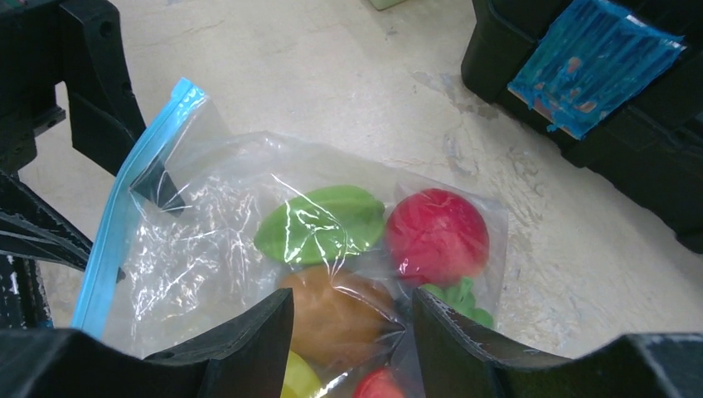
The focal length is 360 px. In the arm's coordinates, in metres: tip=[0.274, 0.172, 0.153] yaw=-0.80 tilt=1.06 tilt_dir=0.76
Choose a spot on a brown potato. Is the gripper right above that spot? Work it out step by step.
Brown potato: at (342, 300)
Going straight down, the gripper lands at: (348, 304)
Offset right in the picture ≈ -0.004 m
Offset up in the picture ≈ 0.002 m
Picture right, in the arm's axes = (cos(yaw), sin(yaw)) = (cos(-0.80), sin(-0.80)) = (0.697, -0.717)
Picture up, in the arm's axes = (-sin(yaw), cos(yaw)) = (0.717, 0.697)
Move = offset right × picture right + offset up × picture up = -0.004 × (0.697, -0.717) + 0.002 × (0.717, 0.697) = (-0.001, 0.004) m
Goal = tip + move = (0.274, 0.172) + (-0.001, 0.004) = (0.273, 0.176) m
Distance to move = √((-0.001)² + 0.004²) = 0.004 m
Lined up (within 0.02 m)? 0.004 < 0.02, so yes
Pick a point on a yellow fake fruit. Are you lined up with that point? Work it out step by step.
Yellow fake fruit: at (301, 381)
Going straight down, the gripper lands at: (348, 304)
Offset right in the picture ≈ -0.029 m
Offset up in the picture ≈ -0.046 m
Picture right, in the arm's axes = (cos(yaw), sin(yaw)) = (cos(-0.80), sin(-0.80)) = (0.697, -0.717)
Picture up, in the arm's axes = (-sin(yaw), cos(yaw)) = (0.717, 0.697)
Move = offset right × picture right + offset up × picture up = -0.029 × (0.697, -0.717) + (-0.046) × (0.717, 0.697) = (-0.053, -0.011) m
Goal = tip + move = (0.274, 0.172) + (-0.053, -0.011) = (0.221, 0.161) m
Distance to move = √((-0.053)² + (-0.011)²) = 0.054 m
Lined up (within 0.02 m)? 0.054 ≥ 0.02, so no
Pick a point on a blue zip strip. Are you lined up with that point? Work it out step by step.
Blue zip strip: at (120, 215)
Going straight down, the gripper lands at: (348, 304)
Offset right in the picture ≈ -0.121 m
Offset up in the picture ≈ 0.042 m
Picture right, in the arm's axes = (cos(yaw), sin(yaw)) = (cos(-0.80), sin(-0.80)) = (0.697, -0.717)
Picture up, in the arm's axes = (-sin(yaw), cos(yaw)) = (0.717, 0.697)
Move = offset right × picture right + offset up × picture up = -0.121 × (0.697, -0.717) + 0.042 × (0.717, 0.697) = (-0.054, 0.116) m
Goal = tip + move = (0.274, 0.172) + (-0.054, 0.116) = (0.220, 0.288) m
Distance to move = √((-0.054)² + 0.116²) = 0.128 m
Lined up (within 0.02 m)? 0.128 ≥ 0.02, so no
